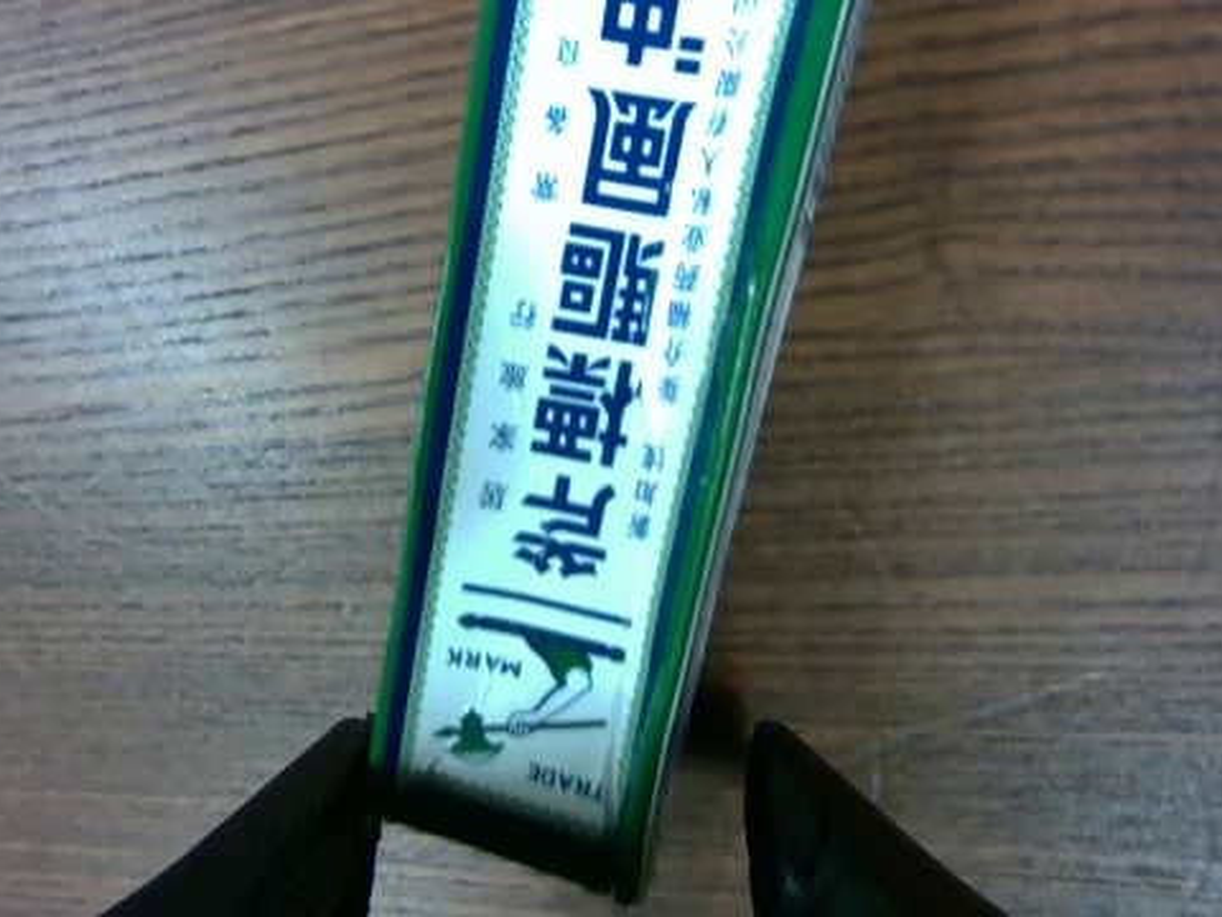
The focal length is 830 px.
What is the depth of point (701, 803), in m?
0.101
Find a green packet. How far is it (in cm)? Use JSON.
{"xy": [653, 103], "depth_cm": 6.8}
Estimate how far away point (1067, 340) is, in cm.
8.8
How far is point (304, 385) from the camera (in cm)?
10.5
